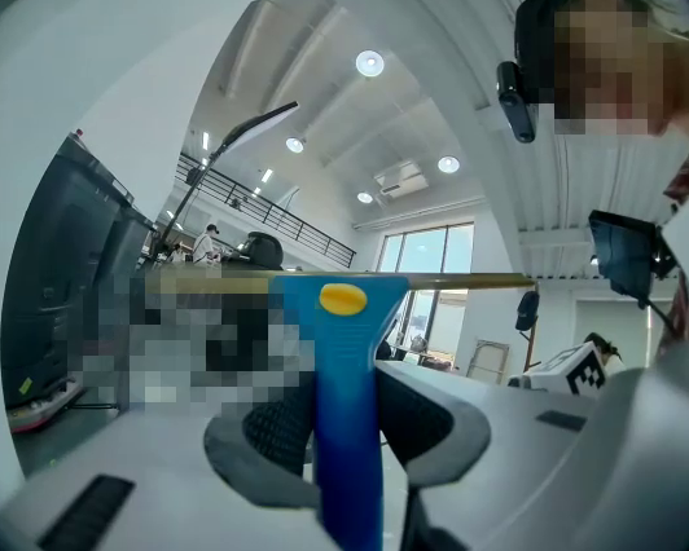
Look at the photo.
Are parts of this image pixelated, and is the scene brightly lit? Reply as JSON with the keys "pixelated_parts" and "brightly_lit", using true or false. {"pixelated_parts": true, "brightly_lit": true}
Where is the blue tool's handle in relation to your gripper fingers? The blue handle is between your two gripper fingers.
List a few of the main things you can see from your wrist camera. Blue tool, gripper fingers, ceiling lights, railing, windows, people
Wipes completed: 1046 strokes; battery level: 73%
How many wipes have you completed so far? 1046 strokes
What depth would a depth sensor at the camera report for the blue handle at column 346, row 423? About 0.3 feet
